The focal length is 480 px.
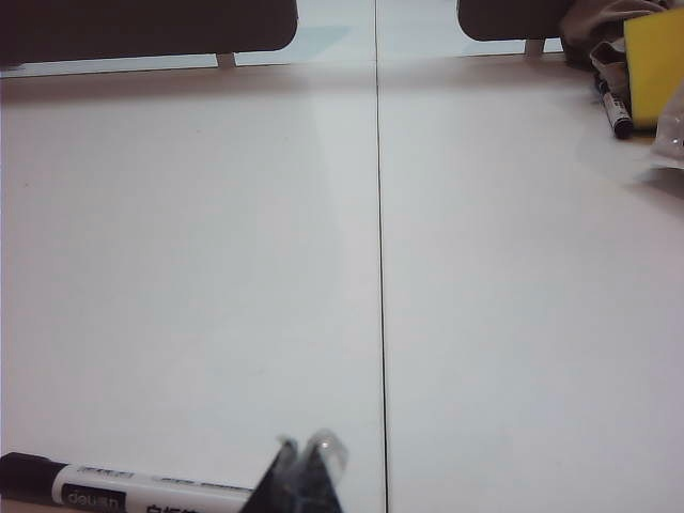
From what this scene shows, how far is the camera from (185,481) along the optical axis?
195mm

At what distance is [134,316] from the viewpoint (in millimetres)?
289

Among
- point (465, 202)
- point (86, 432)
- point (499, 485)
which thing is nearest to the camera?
point (499, 485)

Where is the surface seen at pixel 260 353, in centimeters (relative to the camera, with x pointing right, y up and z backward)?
(-4.7, -5.3, -26.1)

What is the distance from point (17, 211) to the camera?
15.41 inches

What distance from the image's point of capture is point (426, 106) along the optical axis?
1.688 ft

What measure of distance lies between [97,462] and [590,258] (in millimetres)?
293

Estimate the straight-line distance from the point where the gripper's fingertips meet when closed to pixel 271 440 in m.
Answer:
0.14

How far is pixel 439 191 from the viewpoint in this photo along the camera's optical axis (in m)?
0.38

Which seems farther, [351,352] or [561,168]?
[561,168]

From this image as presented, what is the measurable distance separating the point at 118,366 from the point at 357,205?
19.6 centimetres

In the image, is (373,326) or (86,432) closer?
(86,432)

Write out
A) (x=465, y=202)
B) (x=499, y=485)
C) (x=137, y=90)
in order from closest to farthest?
(x=499, y=485) < (x=465, y=202) < (x=137, y=90)

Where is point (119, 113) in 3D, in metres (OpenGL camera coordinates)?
(-0.255, 0.157, -0.543)

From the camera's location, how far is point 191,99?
565mm

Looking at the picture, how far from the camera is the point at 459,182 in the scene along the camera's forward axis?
0.39 m

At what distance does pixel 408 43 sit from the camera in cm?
69.9

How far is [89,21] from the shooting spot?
61.4cm

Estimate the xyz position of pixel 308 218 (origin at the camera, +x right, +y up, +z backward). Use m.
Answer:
(-0.030, 0.027, -0.361)

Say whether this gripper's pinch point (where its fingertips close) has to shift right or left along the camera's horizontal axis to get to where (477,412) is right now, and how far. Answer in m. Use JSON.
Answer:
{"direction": "right", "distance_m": 0.069}

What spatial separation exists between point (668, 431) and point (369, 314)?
0.493 feet

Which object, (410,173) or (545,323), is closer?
(545,323)

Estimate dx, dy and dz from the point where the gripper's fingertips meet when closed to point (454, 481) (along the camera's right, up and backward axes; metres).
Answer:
(0.053, -0.056, -0.105)

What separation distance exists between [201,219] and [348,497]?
0.24m

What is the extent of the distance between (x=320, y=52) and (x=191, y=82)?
0.18 meters

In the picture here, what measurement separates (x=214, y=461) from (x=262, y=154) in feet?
0.98

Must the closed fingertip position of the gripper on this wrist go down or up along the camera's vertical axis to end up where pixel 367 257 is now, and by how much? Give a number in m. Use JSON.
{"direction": "up", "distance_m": 0.036}
